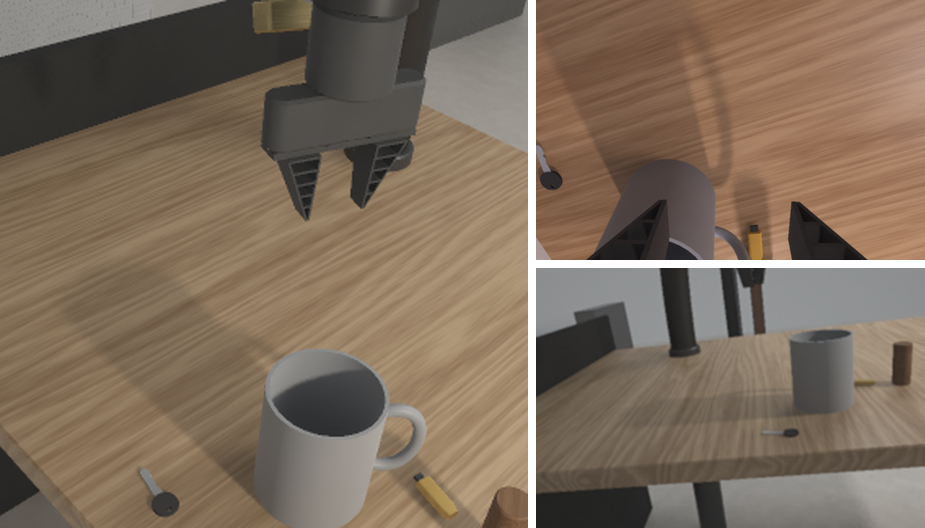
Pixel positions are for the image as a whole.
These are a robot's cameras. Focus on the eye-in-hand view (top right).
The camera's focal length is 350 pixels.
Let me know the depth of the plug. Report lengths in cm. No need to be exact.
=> The plug appears at a camera distance of 35 centimeters.
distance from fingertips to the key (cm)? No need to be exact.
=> From the fingertips, the distance to the key comes to 26 centimeters.
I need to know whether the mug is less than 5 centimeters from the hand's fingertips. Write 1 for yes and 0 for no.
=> 0
